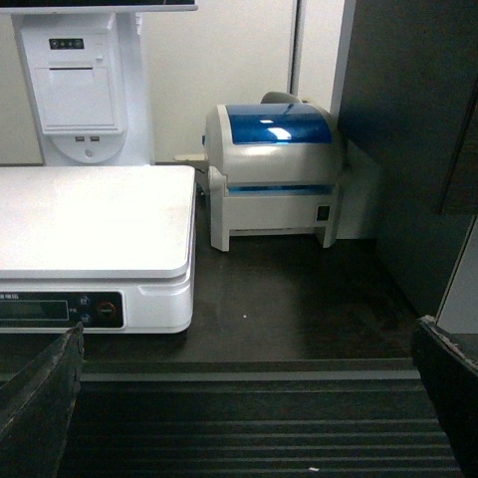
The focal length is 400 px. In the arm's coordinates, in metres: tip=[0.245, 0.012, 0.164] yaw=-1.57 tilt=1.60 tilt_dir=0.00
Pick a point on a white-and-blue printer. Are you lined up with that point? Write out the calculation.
White-and-blue printer: pixel (277, 174)
Going straight down, the gripper lands: below the picture
Gap right in the picture ≈ 0.075 m
Gap up in the picture ≈ 0.407 m
Picture right, in the arm's axes = (cos(yaw), sin(yaw)) = (cos(-1.57), sin(-1.57)) = (0.001, -1.000)
Picture up, in the arm's axes = (-sin(yaw), cos(yaw)) = (1.000, 0.001)
Move = gap right * picture right + gap up * picture up = 0.075 * (0.001, -1.000) + 0.407 * (1.000, 0.001) = (0.407, -0.075) m
New position = tip + move = (0.245, 0.012) + (0.407, -0.075) = (0.652, -0.063) m
Length of the move = sqrt(0.407^2 + (-0.075)^2) = 0.414 m
Lined up (within 0.02 m)? 0.414 >= 0.02, so no
